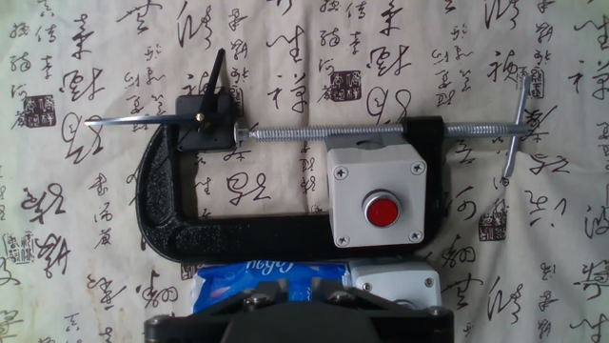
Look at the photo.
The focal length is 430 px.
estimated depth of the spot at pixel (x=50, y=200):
41.7 cm
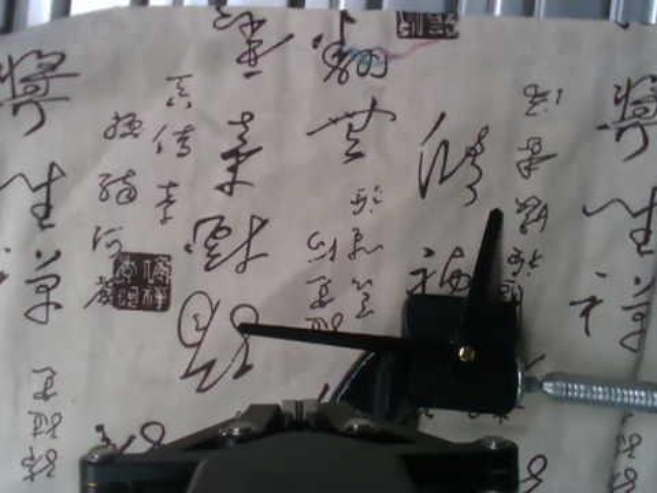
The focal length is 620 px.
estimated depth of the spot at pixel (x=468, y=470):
11.9 cm
